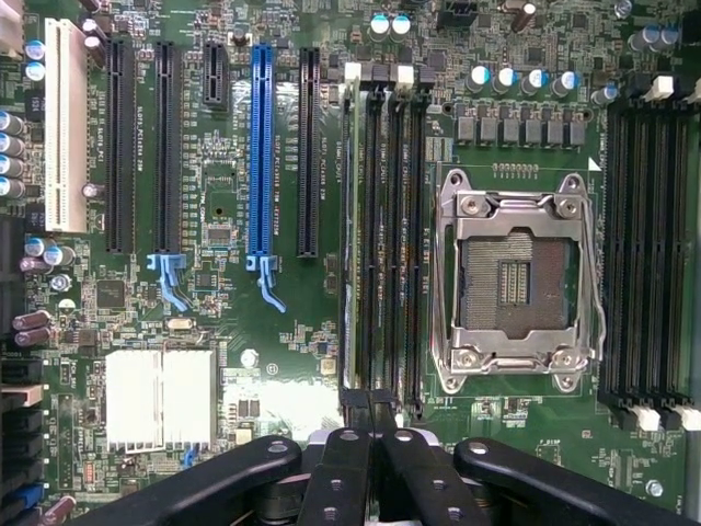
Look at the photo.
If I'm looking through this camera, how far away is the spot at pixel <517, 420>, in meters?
0.205m
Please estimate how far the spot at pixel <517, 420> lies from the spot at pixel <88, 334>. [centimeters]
20.2cm
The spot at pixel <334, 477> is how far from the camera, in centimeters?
8.7cm
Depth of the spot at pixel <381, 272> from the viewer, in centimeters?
19.7cm
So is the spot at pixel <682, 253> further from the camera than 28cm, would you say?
nope
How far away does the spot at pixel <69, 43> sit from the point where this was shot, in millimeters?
175mm
